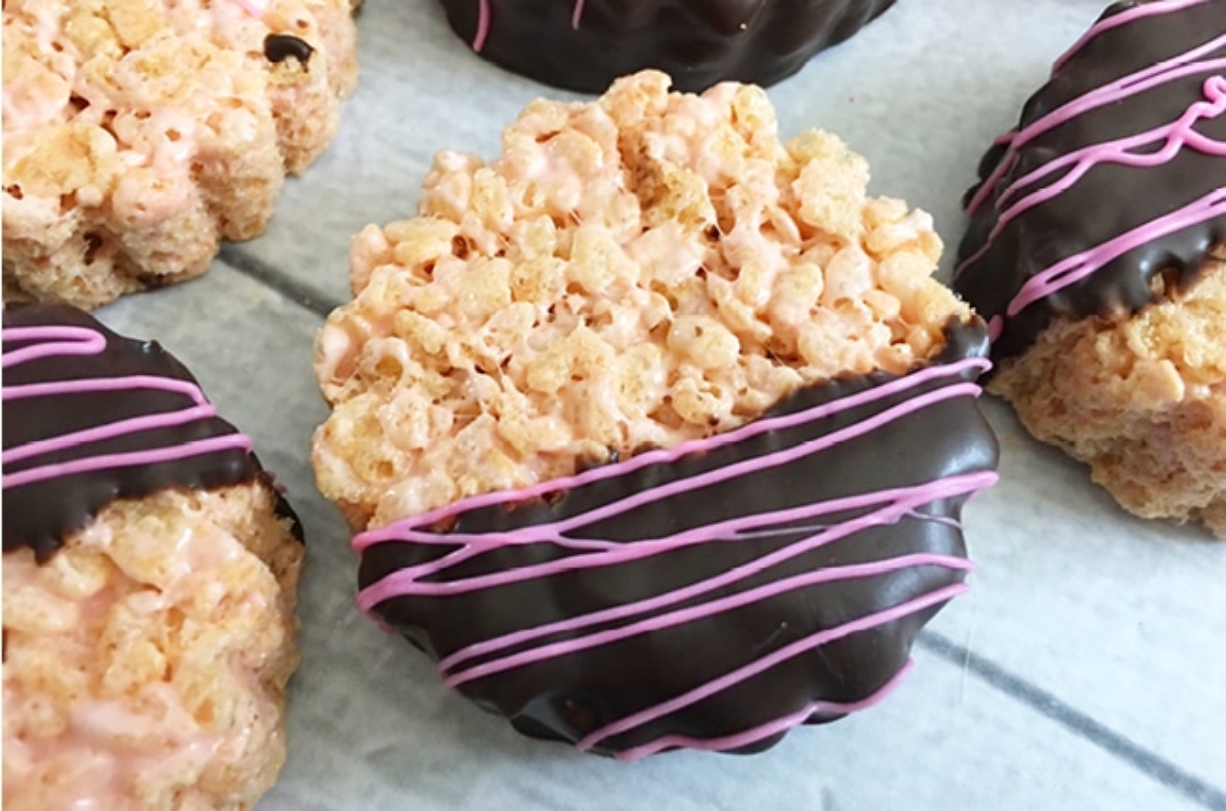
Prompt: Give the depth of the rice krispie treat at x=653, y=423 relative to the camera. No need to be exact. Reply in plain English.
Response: The rice krispie treat at x=653, y=423 sits about 8 inches away.

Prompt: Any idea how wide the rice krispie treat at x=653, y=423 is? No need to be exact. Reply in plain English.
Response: 3 inches or so.

